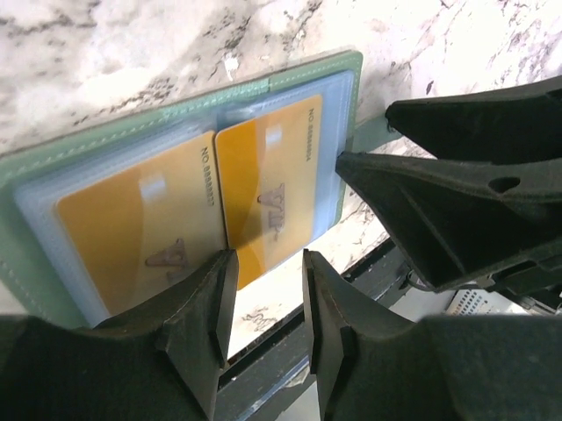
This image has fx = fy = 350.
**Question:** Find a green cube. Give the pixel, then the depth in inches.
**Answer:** no green cube in view

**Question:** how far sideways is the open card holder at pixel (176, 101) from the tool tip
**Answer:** left by 1.1 inches

